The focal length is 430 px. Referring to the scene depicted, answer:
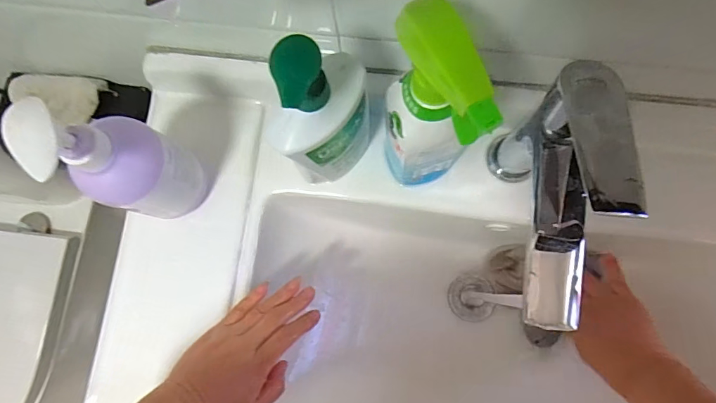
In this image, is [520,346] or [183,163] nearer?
[183,163]

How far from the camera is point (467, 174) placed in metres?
0.452

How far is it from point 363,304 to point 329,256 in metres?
0.077

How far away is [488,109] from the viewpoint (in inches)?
9.02

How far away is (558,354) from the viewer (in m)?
0.507

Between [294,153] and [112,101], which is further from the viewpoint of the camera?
[112,101]

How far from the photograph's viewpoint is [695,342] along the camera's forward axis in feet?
1.500

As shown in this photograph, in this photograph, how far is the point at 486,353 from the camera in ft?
1.767

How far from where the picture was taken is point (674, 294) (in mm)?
479

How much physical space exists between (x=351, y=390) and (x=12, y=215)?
31.92 inches

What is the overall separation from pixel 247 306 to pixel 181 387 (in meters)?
0.091

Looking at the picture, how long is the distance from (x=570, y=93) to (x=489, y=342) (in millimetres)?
364

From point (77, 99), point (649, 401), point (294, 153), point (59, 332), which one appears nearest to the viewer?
point (294, 153)

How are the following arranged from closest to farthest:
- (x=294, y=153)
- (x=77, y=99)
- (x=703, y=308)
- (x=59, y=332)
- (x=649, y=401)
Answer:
(x=294, y=153)
(x=649, y=401)
(x=703, y=308)
(x=77, y=99)
(x=59, y=332)

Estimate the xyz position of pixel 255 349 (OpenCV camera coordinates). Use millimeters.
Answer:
(-97, 140, 403)

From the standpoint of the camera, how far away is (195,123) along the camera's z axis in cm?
45.6

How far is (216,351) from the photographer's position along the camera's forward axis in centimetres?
40.1

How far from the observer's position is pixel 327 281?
537 mm

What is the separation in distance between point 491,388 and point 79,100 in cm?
63.8

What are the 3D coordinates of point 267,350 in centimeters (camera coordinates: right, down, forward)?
(-8.7, 14.2, 40.7)

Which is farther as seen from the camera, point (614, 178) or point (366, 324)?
point (366, 324)

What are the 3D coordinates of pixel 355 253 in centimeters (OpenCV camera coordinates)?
(-0.3, 6.8, 55.5)

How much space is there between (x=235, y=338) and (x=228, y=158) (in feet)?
0.622
